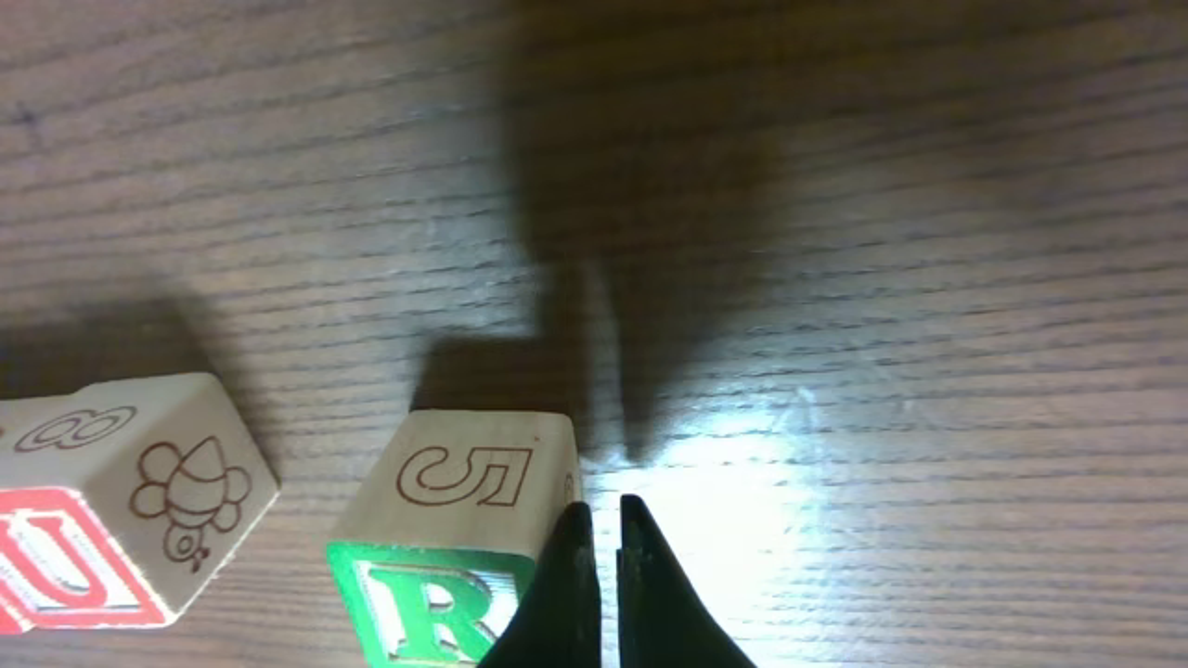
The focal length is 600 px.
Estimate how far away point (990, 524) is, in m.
0.10
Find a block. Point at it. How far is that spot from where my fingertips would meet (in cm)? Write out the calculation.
Where the fingertips would meet: at (587, 552), depth ≈ 9.5 cm
Block: at (138, 483), depth ≈ 9.1 cm
Ahead = object depth - fingertip depth = 9.1 - 9.5 = -0.4 cm
Right of the fingertips ≈ -6.8 cm
Down from the fingertips ≈ -1.2 cm
Straight-line distance = √(ahead² + right² + down²) = √((-0.4)² + (-6.8)² + (-1.2)²) = 6.9 cm
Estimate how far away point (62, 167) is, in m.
0.09
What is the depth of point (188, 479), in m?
0.10
